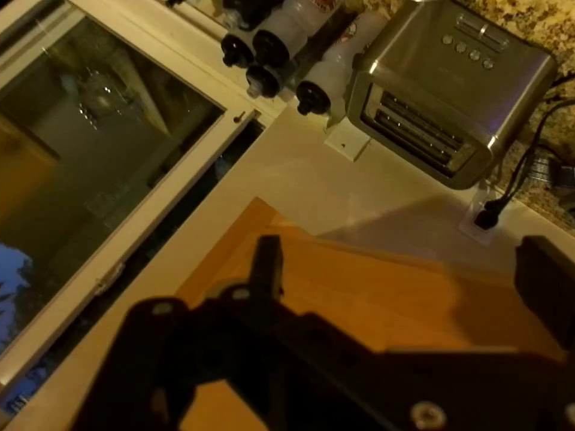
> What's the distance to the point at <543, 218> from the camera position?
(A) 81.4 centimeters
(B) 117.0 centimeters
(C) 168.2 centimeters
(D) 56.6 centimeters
A
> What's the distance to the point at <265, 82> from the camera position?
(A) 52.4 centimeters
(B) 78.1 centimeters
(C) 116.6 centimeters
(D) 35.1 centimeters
B
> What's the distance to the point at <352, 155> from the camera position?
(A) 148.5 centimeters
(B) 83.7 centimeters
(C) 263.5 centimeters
B
